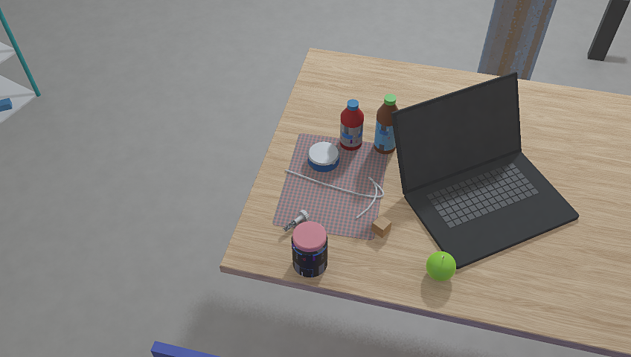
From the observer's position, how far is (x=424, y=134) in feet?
4.91

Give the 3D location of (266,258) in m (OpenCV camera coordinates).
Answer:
(-0.116, 0.188, 1.428)

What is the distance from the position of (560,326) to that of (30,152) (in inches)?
91.55

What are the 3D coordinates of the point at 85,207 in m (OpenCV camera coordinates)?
(-0.950, 0.118, 2.507)

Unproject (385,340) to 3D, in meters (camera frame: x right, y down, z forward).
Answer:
(0.245, 0.564, 2.116)

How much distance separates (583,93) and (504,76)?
41.3cm

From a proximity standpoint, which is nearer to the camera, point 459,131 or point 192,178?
point 459,131

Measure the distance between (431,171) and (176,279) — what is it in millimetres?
1170

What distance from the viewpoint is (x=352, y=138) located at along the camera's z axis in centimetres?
161.2

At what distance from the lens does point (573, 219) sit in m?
1.48

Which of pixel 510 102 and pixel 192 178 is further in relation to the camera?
pixel 192 178

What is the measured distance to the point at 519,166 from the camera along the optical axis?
1593 millimetres

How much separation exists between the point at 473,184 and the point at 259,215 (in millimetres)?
551

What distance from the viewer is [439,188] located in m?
1.55

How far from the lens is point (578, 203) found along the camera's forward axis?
5.008ft

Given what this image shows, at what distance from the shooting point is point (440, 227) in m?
1.47

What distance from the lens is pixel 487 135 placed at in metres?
1.57

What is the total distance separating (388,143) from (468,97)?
240mm

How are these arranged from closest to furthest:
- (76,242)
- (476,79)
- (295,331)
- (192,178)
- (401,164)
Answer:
(401,164) < (476,79) < (295,331) < (76,242) < (192,178)

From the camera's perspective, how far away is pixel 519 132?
1603 mm

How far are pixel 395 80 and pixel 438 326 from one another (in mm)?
898

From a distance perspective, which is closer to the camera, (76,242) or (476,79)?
(476,79)

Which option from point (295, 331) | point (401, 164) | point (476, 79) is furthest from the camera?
point (295, 331)
